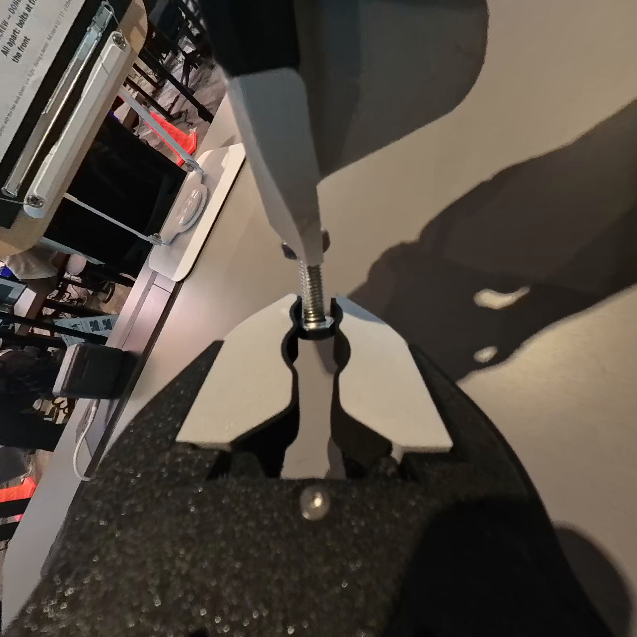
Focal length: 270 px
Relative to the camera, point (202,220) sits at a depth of 393 mm.
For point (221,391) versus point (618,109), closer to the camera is point (221,391).
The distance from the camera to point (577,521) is 110 mm.
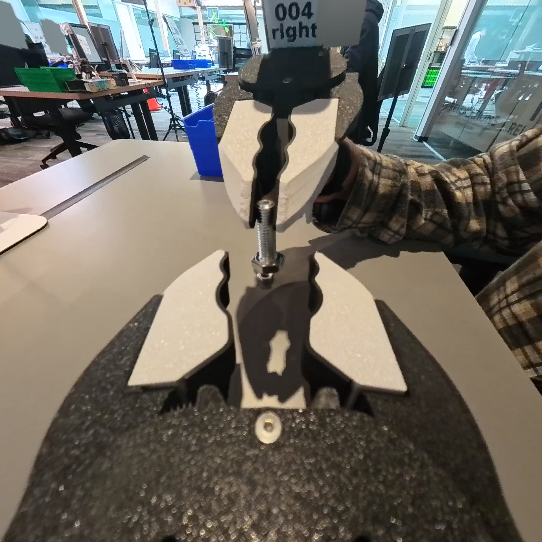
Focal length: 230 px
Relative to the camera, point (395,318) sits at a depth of 83 mm.
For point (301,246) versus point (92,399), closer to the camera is point (92,399).
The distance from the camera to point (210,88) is 4458 mm.
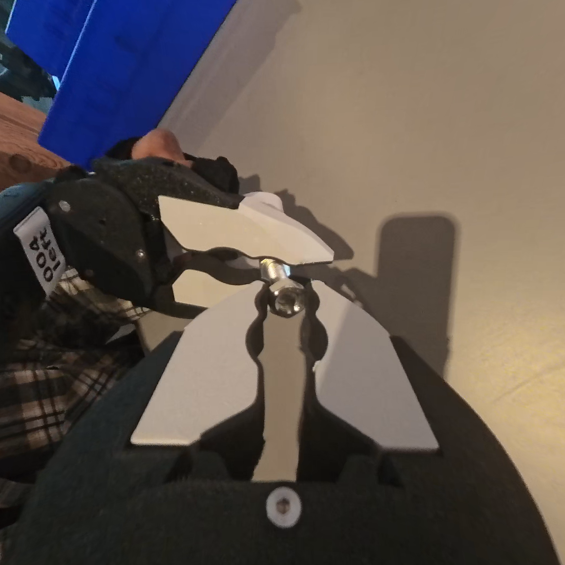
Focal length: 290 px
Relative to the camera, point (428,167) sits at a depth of 207 mm.
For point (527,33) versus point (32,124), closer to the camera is point (527,33).
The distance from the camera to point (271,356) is 262 mm.
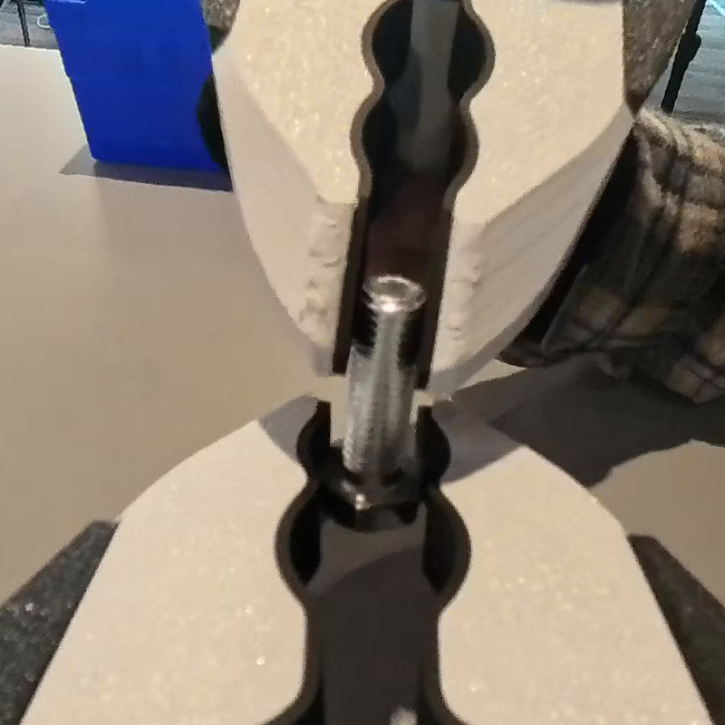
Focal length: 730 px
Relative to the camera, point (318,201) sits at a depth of 100 mm.
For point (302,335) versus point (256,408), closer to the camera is point (302,335).
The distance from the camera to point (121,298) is 369 mm.
